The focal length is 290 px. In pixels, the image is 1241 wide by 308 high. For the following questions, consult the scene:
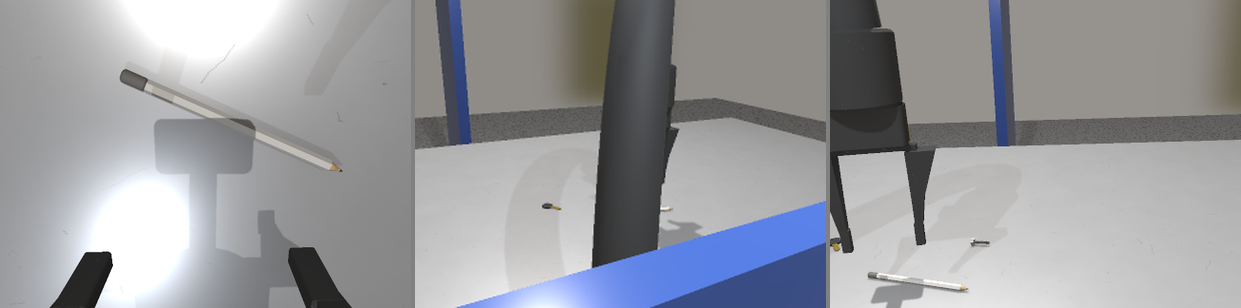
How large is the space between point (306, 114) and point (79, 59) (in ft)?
0.41

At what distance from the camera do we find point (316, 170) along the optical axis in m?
0.17

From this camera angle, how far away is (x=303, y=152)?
16.1 cm

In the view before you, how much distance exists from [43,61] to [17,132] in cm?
4.3

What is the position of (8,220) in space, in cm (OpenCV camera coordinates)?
(-11.8, 4.0, 18.1)

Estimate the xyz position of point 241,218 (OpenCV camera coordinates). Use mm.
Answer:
(23, 40, 182)

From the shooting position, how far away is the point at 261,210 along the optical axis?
18.0cm

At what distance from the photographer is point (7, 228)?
0.18 m

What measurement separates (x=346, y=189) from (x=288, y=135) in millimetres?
51

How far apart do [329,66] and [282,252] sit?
0.12 metres

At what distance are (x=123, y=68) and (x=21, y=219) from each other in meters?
0.11

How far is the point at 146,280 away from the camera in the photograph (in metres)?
0.20

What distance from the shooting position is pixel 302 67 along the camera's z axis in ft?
0.50

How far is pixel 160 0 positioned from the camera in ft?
0.47

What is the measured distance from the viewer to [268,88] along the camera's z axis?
15.6cm

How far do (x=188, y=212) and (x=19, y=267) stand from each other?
4.48 inches

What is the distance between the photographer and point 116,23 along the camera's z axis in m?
0.15

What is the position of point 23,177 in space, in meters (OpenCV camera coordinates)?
(-0.104, 0.013, 0.172)
